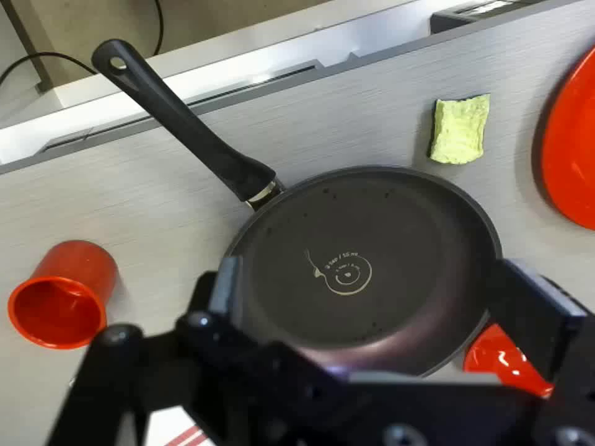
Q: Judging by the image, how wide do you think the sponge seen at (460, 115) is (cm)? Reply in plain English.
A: The sponge seen at (460, 115): about 4.7 centimeters.
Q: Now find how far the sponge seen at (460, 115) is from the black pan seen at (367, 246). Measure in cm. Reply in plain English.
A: Approximately 17.2 centimeters.
